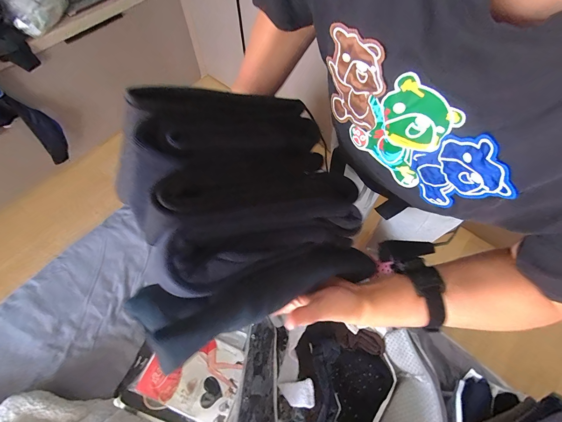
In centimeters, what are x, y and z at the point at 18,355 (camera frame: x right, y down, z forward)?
(-73.2, 40.5, 76.7)

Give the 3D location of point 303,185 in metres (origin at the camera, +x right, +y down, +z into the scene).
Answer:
(0.029, -0.033, 0.348)

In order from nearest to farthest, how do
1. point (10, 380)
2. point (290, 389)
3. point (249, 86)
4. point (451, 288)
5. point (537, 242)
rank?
point (537, 242), point (451, 288), point (249, 86), point (290, 389), point (10, 380)

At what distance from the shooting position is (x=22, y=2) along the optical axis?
1222mm

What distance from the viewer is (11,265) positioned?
4.566ft

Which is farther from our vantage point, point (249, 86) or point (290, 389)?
point (290, 389)

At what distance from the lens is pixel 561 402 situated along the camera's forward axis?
20.30 inches

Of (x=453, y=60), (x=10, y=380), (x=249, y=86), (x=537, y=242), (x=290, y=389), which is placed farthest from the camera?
(x=10, y=380)

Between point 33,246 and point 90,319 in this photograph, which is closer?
point 90,319

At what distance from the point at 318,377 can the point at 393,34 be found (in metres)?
0.66

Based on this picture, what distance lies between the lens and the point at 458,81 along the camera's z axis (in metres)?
0.20

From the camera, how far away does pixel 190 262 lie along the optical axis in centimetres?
25.2

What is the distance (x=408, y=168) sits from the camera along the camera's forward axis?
30.5 centimetres

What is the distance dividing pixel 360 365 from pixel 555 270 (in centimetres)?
50.5

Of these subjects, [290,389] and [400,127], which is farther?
[290,389]

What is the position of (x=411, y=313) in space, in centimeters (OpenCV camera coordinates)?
(15.4, 12.1, 32.3)

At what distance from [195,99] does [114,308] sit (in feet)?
2.41

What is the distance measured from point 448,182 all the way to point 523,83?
0.357 ft

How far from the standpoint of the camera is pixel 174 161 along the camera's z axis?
0.894ft

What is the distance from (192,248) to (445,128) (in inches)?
9.97

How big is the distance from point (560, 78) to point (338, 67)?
0.18 meters

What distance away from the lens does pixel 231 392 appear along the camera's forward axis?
2.189 feet

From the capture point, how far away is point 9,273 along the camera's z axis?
1.39 m
